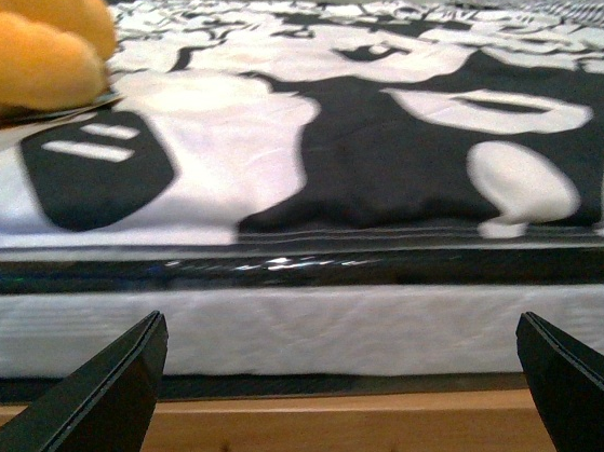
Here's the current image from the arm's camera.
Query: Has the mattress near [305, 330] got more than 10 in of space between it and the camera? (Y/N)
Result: N.
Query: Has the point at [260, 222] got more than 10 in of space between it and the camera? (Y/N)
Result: N.
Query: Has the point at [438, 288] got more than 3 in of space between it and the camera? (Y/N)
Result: Y.
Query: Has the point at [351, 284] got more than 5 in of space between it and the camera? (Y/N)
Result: Y.
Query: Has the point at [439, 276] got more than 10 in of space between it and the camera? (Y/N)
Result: N.
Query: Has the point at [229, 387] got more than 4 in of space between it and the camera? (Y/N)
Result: Y.
